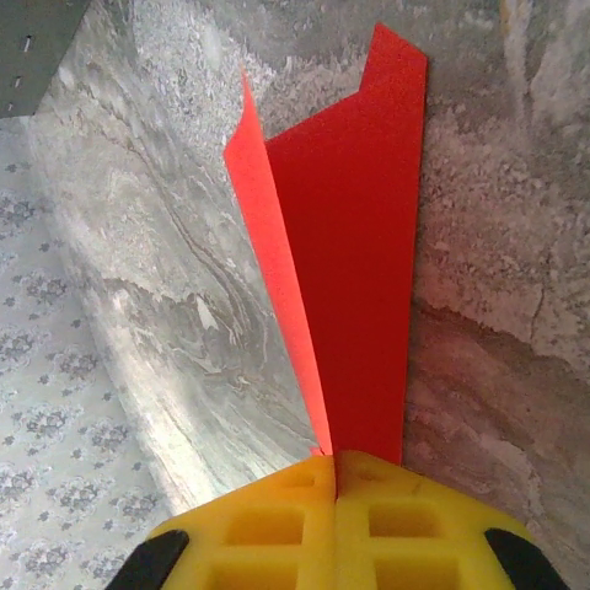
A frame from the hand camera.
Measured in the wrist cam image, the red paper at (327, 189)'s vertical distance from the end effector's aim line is 4.9 cm up.
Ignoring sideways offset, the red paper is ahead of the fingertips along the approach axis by 2.9 cm.
